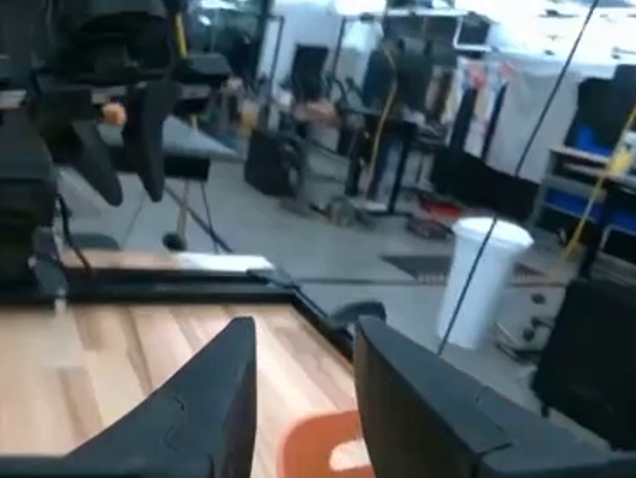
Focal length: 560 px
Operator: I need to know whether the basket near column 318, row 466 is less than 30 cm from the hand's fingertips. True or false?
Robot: True
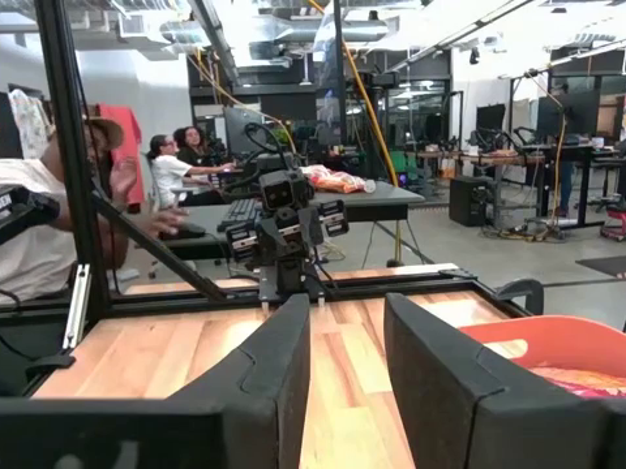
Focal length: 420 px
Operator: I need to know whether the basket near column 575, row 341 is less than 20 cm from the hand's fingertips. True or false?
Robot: False
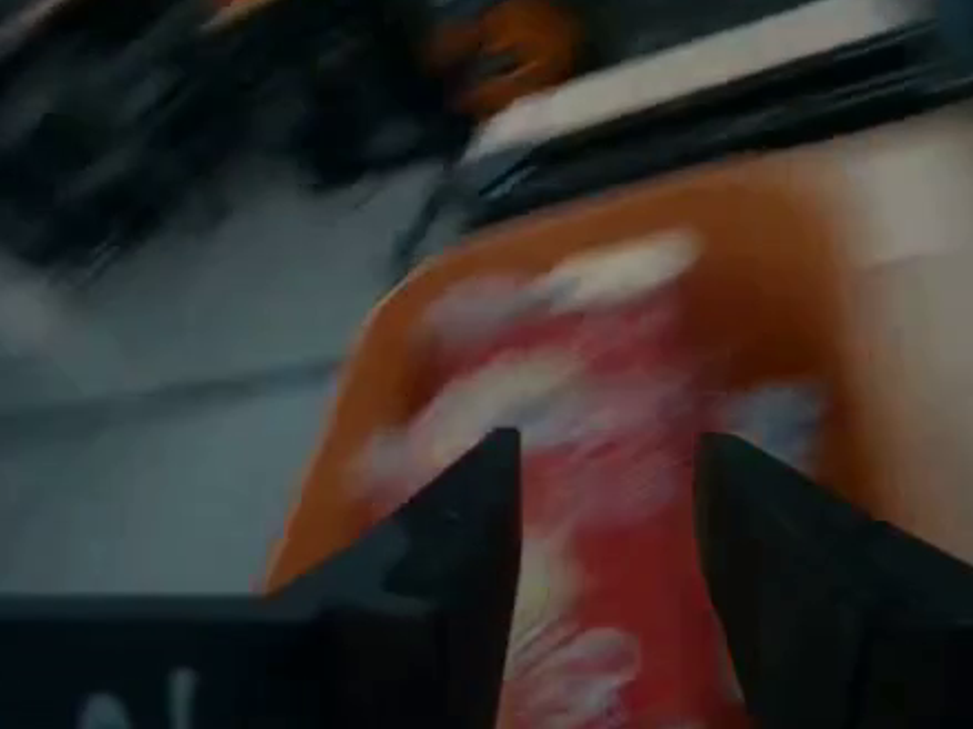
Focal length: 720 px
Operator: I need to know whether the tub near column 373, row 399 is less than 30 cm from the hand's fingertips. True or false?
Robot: True
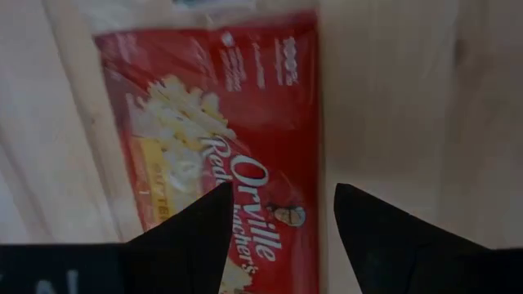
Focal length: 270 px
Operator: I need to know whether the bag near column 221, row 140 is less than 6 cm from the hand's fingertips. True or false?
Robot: True
